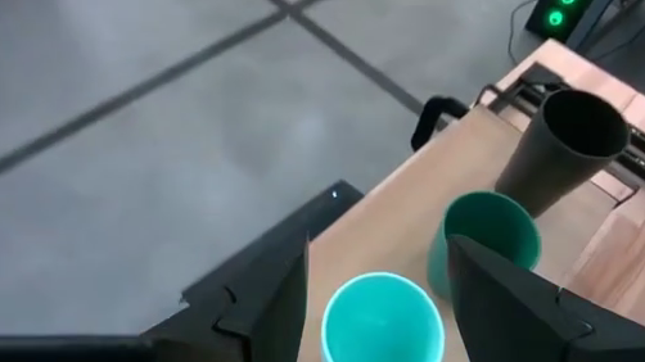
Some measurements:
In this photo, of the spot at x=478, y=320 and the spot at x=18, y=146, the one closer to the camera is the spot at x=478, y=320.
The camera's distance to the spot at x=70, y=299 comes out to 4.4 ft.
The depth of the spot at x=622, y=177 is 2.1 ft.
